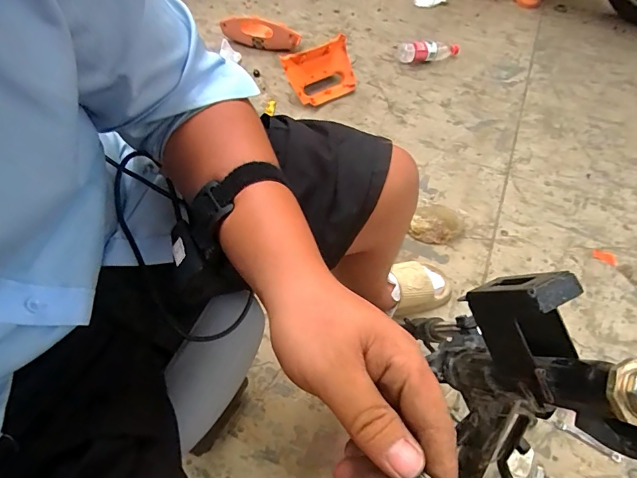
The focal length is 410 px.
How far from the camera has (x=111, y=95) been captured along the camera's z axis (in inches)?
11.31

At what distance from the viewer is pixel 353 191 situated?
1.494 ft

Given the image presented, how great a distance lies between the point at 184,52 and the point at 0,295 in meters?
0.213

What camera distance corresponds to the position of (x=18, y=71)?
7.88 inches

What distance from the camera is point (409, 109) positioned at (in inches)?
51.81

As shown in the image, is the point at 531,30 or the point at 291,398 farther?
the point at 531,30

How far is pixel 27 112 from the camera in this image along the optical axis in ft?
0.690

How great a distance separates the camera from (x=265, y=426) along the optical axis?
0.802 metres

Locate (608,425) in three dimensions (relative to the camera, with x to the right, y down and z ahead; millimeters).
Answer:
(218, 141, 306)

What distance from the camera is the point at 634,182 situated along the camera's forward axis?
116.1cm

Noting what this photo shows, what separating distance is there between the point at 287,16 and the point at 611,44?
123.1cm

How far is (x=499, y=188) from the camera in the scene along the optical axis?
1137 mm

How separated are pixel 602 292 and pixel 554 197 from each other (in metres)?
0.291

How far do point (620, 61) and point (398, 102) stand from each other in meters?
0.847

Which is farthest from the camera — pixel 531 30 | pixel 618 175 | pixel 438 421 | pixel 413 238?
pixel 531 30

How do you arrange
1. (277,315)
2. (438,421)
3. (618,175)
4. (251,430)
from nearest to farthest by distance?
(438,421)
(277,315)
(251,430)
(618,175)

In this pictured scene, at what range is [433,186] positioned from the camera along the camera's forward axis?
1162 millimetres

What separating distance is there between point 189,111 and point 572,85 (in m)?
1.523

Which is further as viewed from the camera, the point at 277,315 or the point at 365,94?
the point at 365,94

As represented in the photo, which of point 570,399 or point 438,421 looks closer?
point 438,421

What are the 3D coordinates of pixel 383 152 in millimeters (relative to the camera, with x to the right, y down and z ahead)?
(76, -102, 479)

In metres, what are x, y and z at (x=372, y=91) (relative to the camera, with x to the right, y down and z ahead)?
(0.182, -0.496, 1.371)

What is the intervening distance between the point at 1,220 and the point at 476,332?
52.9 centimetres
